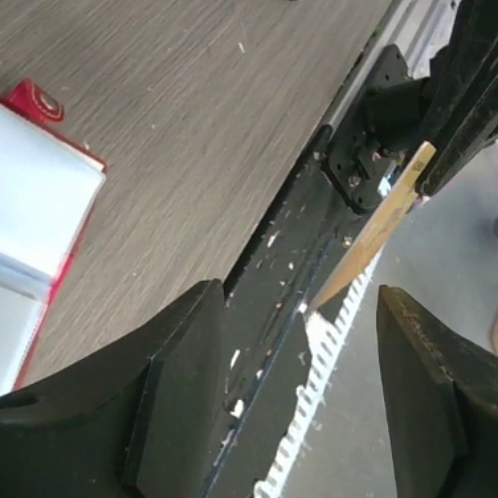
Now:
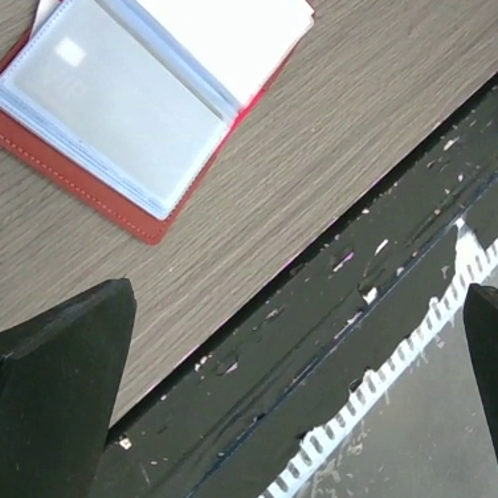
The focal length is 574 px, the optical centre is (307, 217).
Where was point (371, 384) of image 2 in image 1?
[264, 494]
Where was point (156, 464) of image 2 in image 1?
out of view
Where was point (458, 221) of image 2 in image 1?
[301, 307]
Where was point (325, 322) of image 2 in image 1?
[200, 453]
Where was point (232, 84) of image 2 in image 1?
[35, 260]
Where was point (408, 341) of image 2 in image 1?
[287, 437]
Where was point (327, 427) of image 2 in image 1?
out of view
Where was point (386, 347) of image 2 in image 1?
[267, 453]
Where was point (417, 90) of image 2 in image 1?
[227, 201]
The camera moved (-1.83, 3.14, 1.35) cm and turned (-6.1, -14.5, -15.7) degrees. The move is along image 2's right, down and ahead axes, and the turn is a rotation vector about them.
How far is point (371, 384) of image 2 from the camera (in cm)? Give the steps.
Match in image 1: (264, 494)
Lens distortion: small
With the camera's turn undone = (264, 494) rotated by (6.1, 14.5, 15.7) degrees = (345, 421)
Shift in y = 421 - 384 = 37 px
Pixels from centre = 421 - 217 = 204 px
Depth = (focal length * move down - pixels from centre * move ahead) / shift = (574 * 3.14 - 204 * 1.35) / 37 = (1802.36 - 275.4) / 37 = 1526.96 / 37 = 41.3 cm
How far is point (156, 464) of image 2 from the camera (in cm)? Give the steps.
Match in image 1: out of view, so can't triangulate
Depth ~ 31.1 cm
